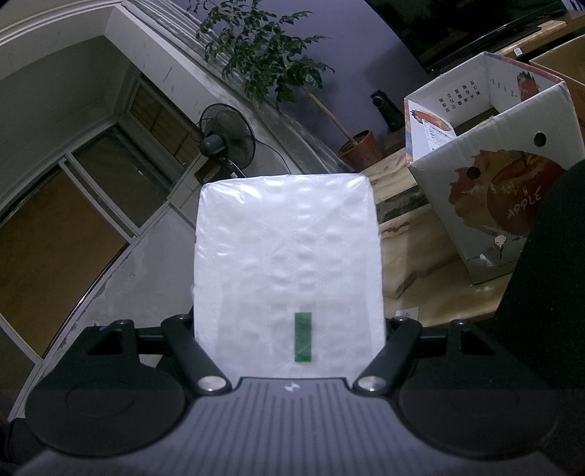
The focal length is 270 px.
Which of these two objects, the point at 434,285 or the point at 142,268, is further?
the point at 142,268

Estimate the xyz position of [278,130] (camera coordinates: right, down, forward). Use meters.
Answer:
(-0.103, -0.713, 1.696)

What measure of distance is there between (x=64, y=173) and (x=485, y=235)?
3.40m

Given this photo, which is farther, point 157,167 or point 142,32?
point 157,167

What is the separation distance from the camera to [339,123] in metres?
1.51

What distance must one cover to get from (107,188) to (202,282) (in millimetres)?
3198

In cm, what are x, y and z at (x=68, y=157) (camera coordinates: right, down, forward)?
(-251.1, -90.3, 214.8)

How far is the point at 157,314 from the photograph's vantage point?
91.62 inches

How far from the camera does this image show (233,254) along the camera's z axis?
94 mm

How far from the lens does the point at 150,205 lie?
2761 millimetres

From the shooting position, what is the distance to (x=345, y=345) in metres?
0.09

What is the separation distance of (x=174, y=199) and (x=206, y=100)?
55.87 inches

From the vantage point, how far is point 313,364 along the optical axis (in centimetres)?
8.4

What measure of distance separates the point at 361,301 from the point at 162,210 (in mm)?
3020

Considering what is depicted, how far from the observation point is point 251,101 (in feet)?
5.26

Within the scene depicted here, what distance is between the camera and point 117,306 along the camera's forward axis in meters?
2.11

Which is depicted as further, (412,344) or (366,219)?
(366,219)

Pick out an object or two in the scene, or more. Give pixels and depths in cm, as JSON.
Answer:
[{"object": "standing fan", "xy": [227, 139], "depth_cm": 156.8}]
